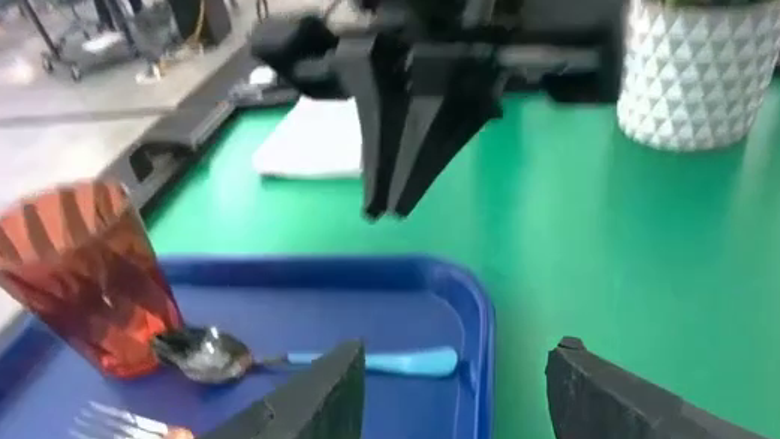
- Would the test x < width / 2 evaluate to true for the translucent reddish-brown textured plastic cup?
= yes
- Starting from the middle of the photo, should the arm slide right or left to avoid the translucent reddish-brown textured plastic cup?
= right
